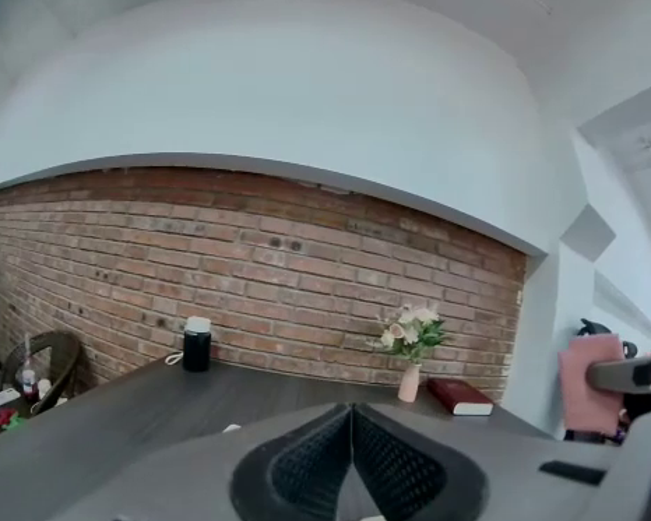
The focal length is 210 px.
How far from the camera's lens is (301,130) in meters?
0.655

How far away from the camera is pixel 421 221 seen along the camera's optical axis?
0.777m

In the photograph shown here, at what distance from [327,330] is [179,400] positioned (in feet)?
1.584

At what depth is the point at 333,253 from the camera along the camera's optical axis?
740 millimetres

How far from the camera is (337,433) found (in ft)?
0.257

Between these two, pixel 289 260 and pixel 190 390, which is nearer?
pixel 190 390

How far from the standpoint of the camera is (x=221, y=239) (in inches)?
28.72

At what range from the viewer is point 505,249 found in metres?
0.787

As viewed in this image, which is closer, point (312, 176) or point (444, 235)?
point (312, 176)

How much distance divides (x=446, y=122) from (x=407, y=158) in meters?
0.293

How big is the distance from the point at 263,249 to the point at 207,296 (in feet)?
0.851

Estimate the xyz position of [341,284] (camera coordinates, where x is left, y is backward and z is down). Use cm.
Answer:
(-5.5, -72.4, 8.2)

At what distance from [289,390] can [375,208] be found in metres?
0.683

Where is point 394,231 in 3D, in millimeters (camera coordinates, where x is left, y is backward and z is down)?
(-256, -765, -115)

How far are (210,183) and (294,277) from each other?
0.486m

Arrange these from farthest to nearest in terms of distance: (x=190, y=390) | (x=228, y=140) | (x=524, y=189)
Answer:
(x=524, y=189), (x=228, y=140), (x=190, y=390)

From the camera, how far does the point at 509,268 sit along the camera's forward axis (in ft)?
2.542

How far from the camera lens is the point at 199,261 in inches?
28.07

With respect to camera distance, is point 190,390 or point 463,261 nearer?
point 190,390

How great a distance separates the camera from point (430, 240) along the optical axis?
76.8 centimetres

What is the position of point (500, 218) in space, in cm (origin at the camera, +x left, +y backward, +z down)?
(-66.5, -66.0, -19.0)

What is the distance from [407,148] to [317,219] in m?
0.398

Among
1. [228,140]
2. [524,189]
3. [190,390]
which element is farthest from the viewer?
[524,189]
